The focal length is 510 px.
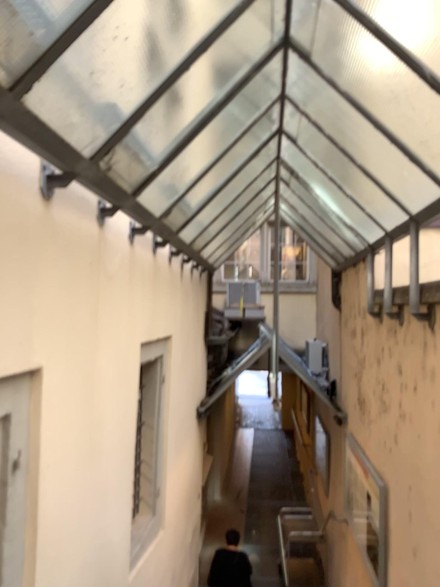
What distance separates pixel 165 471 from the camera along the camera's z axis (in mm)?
4667

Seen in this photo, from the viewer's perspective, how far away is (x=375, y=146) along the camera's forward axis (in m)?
2.43

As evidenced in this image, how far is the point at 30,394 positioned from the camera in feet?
6.29

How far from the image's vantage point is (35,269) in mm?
1873

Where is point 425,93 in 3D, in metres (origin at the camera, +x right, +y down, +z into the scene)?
(0.78, -0.76, 1.93)

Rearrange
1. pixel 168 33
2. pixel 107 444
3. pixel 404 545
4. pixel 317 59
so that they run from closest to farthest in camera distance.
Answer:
pixel 168 33, pixel 317 59, pixel 107 444, pixel 404 545

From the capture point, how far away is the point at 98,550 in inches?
105

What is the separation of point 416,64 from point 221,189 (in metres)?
1.98

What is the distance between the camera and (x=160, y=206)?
3065 mm

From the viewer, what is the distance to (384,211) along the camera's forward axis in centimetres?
308

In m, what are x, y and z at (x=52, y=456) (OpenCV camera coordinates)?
(-0.68, 0.67, 2.06)

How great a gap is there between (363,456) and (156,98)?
12.5ft

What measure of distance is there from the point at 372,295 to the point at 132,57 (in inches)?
120

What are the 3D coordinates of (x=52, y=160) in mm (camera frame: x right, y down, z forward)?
(-564, -447, 1705)

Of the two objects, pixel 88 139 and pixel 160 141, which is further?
pixel 160 141

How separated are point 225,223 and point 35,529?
298cm

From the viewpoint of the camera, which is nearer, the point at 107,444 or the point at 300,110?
the point at 107,444

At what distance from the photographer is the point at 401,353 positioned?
339 centimetres

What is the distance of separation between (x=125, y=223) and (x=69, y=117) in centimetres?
133

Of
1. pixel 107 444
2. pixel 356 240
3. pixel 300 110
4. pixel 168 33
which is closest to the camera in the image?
pixel 168 33

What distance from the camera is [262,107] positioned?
3035mm

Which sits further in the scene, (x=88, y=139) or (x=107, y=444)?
(x=107, y=444)

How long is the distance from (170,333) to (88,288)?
2.07 metres
